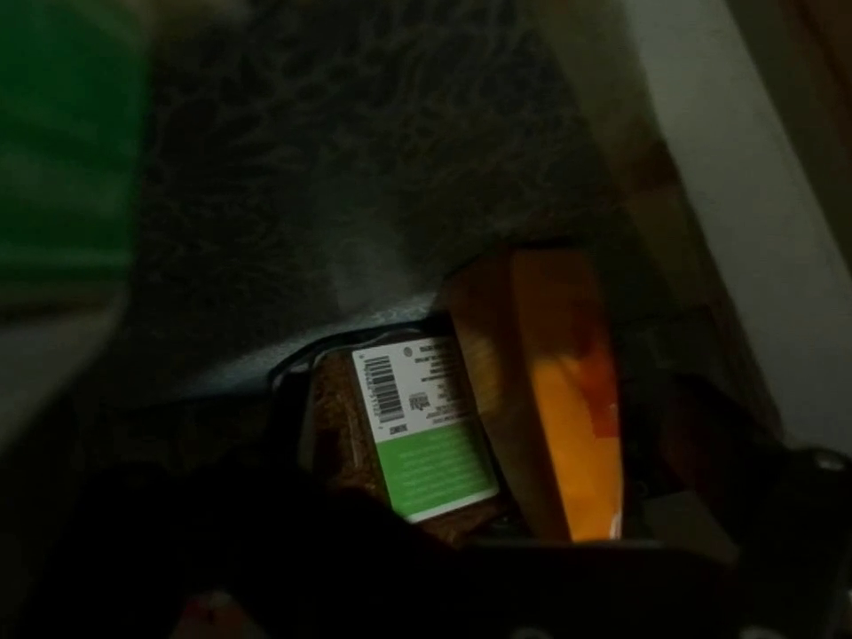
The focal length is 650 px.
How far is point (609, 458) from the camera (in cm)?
19.5
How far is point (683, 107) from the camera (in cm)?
14.8
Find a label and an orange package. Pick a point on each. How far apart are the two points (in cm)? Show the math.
Label: at (431, 449), depth ≈ 25.6 cm
Orange package: at (522, 295), depth ≈ 19.5 cm
Offset across the image ≈ 6.1 cm
Depth offset = 25.6 - 19.5 = 6.1 cm
Total distance = √(offset across the image² + depth offset²) = √(6.1² + 6.1²) = 8.6 cm
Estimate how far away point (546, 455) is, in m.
0.19
